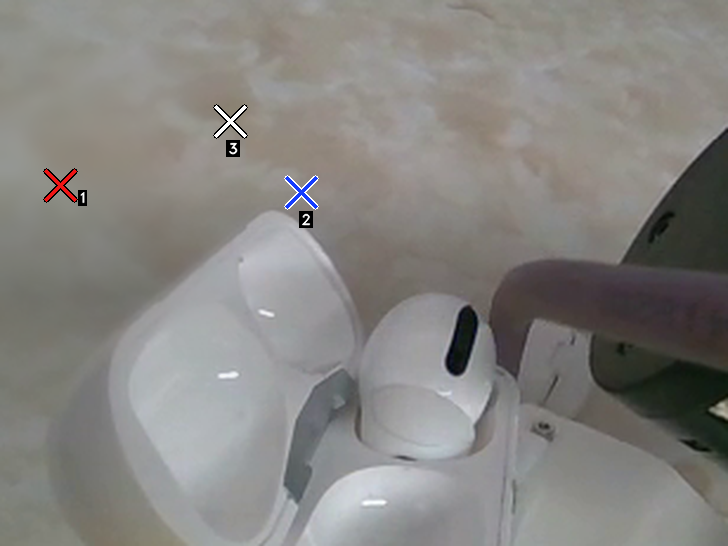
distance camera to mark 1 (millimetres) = 404
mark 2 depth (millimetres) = 430
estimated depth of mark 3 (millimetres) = 450
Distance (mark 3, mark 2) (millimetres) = 54
